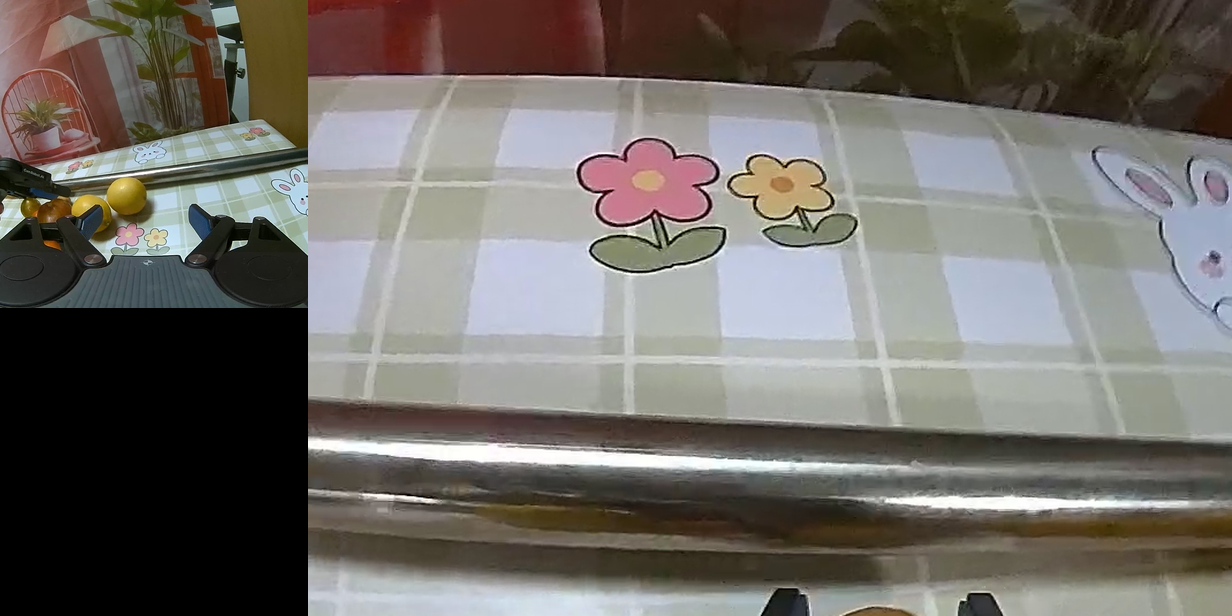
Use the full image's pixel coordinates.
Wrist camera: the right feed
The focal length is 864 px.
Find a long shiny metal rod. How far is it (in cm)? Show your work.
Position in the image: (849, 470)
Edge pixels: (857, 555), (862, 428)
Span in the image = √((862 - 857)² + (555 - 428)²) = 127 px
True span ≈ 2.6 cm
Depth = focal length × true span / span in the image = 864 × 2.6 / 127 = 17.7 cm
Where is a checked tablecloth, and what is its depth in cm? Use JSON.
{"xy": [432, 251], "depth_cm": 20.4}
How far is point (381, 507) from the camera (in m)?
0.148
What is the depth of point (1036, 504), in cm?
18.4
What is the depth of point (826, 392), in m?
0.213
